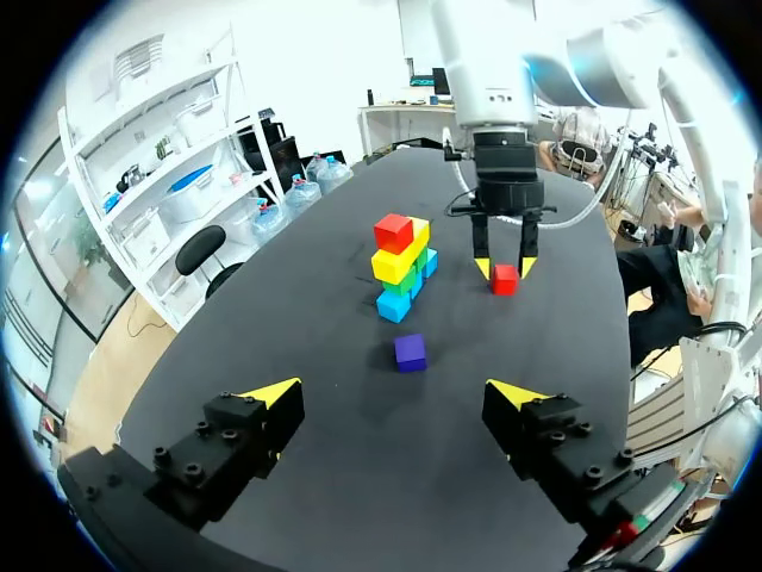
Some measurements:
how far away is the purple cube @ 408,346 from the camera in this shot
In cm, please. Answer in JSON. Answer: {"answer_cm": 26.0}
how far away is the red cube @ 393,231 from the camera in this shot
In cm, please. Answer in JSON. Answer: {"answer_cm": 24.5}
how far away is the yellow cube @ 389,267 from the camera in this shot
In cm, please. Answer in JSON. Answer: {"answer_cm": 26.3}
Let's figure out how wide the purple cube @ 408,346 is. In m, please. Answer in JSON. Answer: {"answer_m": 0.030}
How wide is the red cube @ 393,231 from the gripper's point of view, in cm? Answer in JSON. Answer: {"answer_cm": 4.1}
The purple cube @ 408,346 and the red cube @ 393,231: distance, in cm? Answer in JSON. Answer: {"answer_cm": 11.9}
